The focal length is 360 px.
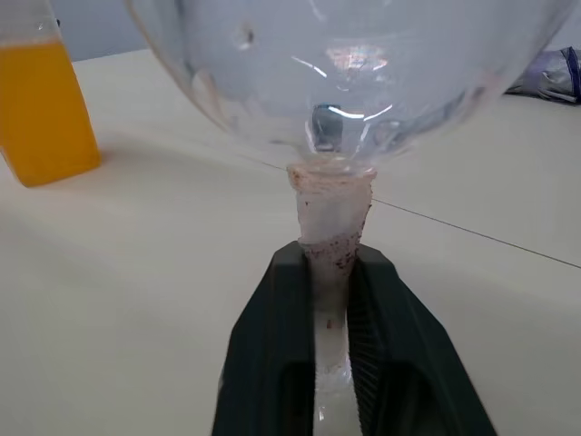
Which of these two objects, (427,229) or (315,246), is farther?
(427,229)

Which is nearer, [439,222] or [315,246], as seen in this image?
[315,246]

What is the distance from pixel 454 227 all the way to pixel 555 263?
0.047 m

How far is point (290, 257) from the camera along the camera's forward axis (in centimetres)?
8.0

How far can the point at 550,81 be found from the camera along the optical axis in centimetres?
35.2

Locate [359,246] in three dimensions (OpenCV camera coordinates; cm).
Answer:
(1.8, 0.7, 8.6)

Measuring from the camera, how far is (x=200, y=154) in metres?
0.272

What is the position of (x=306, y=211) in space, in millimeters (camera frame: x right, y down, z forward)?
(5, -1, 75)

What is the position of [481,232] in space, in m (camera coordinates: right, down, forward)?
(0.104, 0.007, 0.187)

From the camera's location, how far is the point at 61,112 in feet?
0.772

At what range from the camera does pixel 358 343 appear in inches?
2.88

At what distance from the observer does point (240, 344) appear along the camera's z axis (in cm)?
6.3

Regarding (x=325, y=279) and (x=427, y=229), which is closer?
(x=325, y=279)

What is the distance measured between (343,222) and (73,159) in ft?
0.798

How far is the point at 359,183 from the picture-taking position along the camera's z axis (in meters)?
0.071

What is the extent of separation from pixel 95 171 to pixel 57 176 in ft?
0.080

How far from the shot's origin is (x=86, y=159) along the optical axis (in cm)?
25.7

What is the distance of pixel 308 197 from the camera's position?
0.239 feet

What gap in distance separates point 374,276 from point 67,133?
24.7cm
